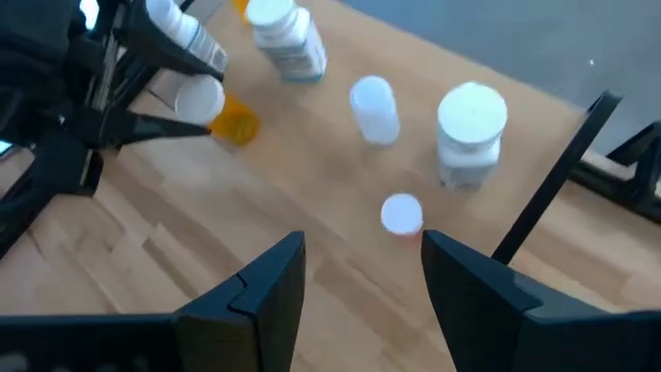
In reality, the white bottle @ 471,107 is 3.5 cm wide.
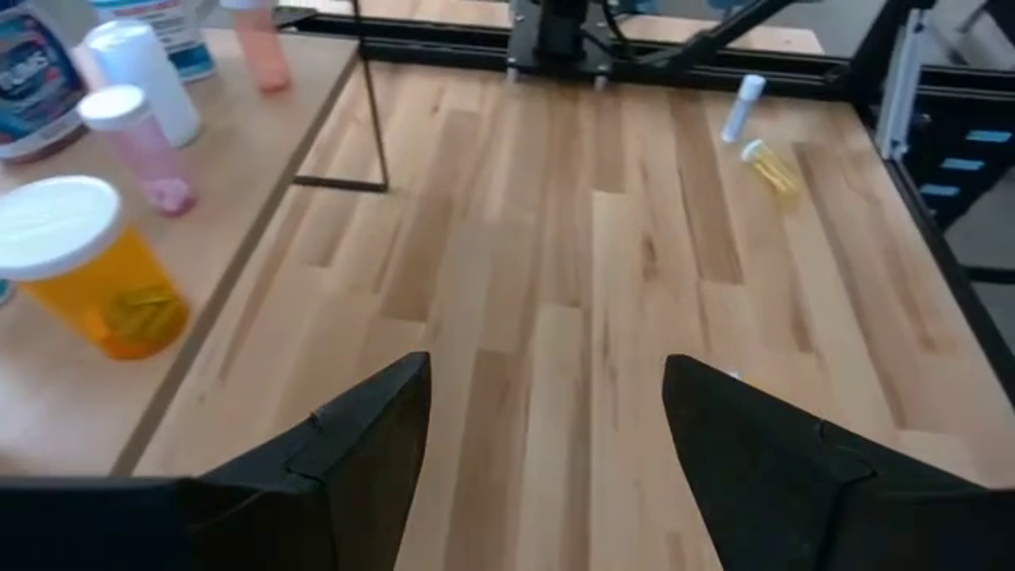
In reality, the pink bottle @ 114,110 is 2.4 cm wide.
